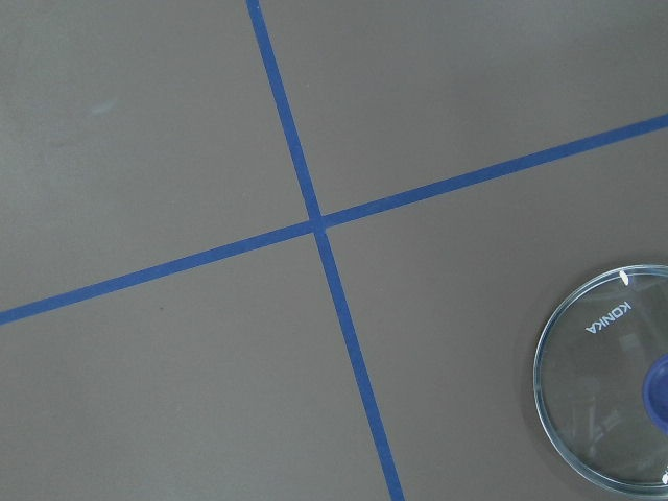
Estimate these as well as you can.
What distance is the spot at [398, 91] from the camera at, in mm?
about 392mm
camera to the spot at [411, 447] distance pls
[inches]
about 15.0in
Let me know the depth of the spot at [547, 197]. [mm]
about 384mm
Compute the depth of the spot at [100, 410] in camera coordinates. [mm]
about 393mm
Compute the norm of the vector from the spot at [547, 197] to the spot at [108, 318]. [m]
about 0.367m
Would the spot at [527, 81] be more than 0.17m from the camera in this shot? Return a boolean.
true
